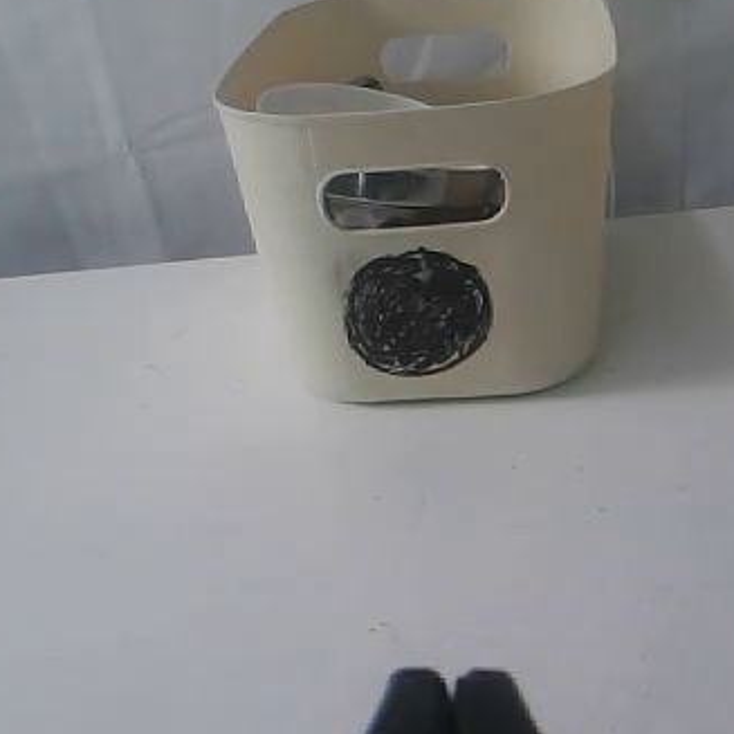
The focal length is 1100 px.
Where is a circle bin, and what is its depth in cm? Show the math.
Pixel: (411, 304)
Endpoints: (245, 203), (608, 182)
Size in pixels = √((608 - 245)² + (203 - 182)²) = 364 px
True size ≈ 15.8 cm
Distance from the camera = focal length × true size / size in pixels = 1100 × 15.8 / 364 = 47.7 cm
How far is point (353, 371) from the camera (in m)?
0.520
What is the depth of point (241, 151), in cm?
46.9
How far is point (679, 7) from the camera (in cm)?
70.9
